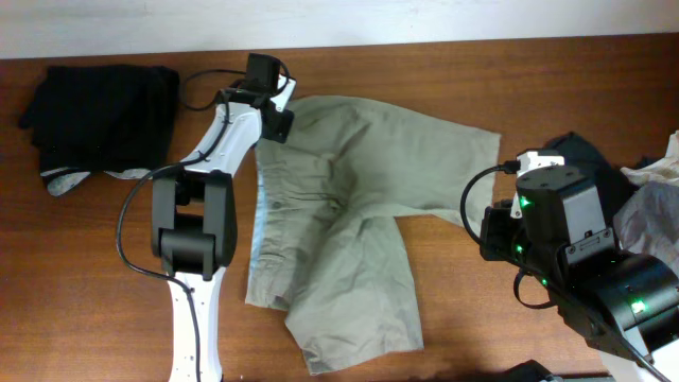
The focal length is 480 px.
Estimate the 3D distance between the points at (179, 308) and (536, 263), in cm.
43.7
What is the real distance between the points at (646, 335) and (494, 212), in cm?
20.1
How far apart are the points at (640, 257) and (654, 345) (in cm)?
7.2
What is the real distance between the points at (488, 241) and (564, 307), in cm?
15.0
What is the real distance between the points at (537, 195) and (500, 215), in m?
0.116
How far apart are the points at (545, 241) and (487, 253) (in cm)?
11.6
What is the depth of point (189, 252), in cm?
59.6
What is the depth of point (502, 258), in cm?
56.9
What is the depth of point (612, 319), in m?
0.383
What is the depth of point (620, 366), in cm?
40.2
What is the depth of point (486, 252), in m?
0.565
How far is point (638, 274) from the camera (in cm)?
39.7
